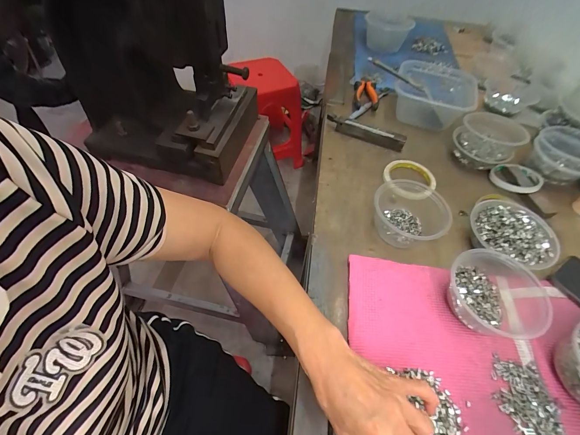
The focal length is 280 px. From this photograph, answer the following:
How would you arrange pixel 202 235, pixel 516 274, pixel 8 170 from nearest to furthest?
pixel 8 170
pixel 202 235
pixel 516 274

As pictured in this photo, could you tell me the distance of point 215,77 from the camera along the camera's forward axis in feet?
1.67

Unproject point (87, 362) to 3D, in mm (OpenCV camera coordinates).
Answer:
(-169, 121, 235)

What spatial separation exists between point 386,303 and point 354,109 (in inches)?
18.06

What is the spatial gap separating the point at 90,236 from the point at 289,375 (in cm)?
92.4

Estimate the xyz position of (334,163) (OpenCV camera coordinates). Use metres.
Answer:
(0.090, -0.107, 0.563)

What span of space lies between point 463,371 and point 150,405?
15.96 inches

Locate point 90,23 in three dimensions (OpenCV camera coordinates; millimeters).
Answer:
(-306, -298, 432)

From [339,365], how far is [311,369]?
0.03 metres

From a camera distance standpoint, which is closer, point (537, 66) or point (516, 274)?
point (516, 274)

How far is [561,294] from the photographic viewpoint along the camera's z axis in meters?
0.41

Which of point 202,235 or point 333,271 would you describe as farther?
point 333,271

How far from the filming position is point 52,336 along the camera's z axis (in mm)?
209

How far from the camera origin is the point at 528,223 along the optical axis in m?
0.43

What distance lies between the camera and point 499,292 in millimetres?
405

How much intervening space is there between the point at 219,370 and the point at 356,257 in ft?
1.11

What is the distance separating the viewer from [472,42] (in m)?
1.04

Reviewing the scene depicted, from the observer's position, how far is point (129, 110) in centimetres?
54.5

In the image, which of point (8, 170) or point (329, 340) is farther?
point (329, 340)

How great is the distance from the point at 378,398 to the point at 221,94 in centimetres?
52.8

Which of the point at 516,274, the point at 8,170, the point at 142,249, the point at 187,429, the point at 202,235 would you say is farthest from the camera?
the point at 187,429

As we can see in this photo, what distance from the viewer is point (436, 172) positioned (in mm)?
584

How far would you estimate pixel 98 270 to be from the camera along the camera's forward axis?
0.23 metres
